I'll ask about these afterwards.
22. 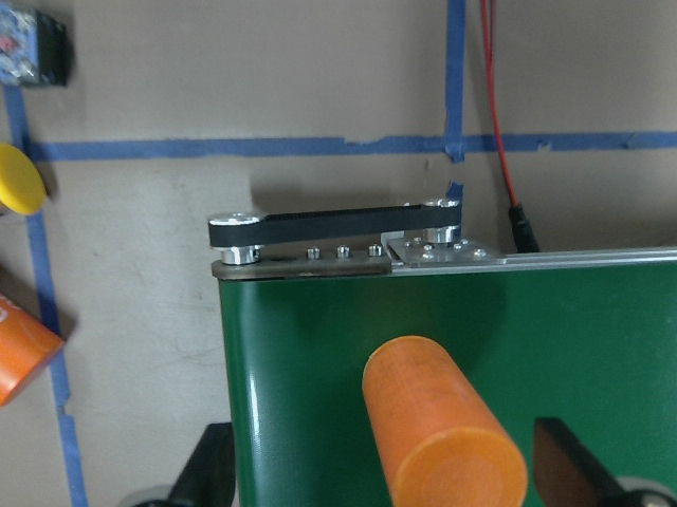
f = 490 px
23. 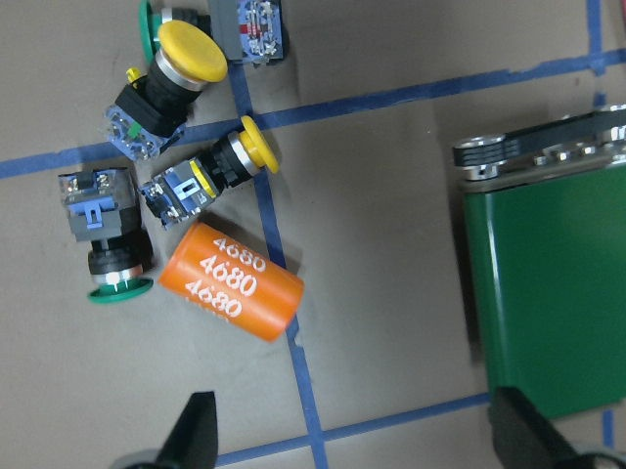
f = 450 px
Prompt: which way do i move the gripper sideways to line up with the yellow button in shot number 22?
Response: left

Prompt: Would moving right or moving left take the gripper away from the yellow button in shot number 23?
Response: right

